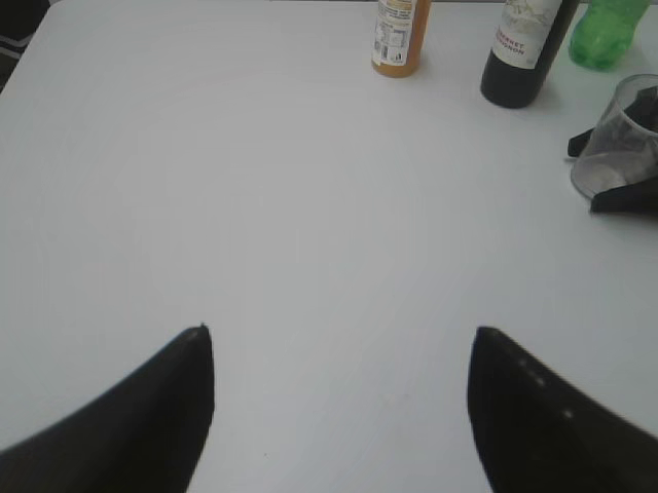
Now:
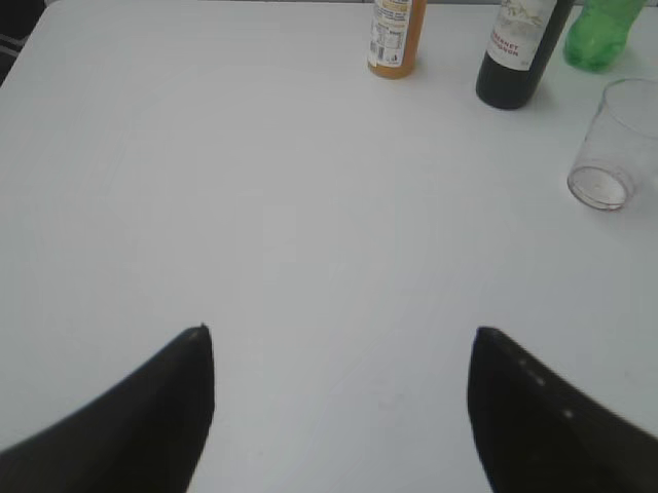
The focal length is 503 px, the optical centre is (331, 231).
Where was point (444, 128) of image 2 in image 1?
[449, 127]
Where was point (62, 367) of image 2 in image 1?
[66, 366]
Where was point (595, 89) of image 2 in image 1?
[602, 87]
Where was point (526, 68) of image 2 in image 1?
[532, 66]
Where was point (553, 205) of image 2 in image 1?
[559, 205]
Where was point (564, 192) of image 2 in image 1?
[568, 189]
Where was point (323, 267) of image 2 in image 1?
[327, 267]
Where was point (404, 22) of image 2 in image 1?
[409, 20]
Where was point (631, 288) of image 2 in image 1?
[638, 287]
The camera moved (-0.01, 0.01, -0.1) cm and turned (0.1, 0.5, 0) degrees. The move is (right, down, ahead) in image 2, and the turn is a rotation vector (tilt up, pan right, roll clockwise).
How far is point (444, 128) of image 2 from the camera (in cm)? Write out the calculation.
In image 1: (449, 127)
Lens distortion: small
With the camera's turn undone = (449, 127) rotated by (-0.1, -0.5, 0) degrees = (444, 128)
Disparity in x = 444 − 444 = 0 px, too small to triangulate
Depth by eye ≈ 50.6 cm
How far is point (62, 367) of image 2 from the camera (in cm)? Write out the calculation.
In image 1: (66, 366)
Lens distortion: small
With the camera's turn undone = (66, 366) rotated by (-0.1, -0.5, 0) degrees = (60, 368)
Disparity in x = 60 − 62 = -2 px, too small to triangulate
Depth by eye ≈ 32.7 cm
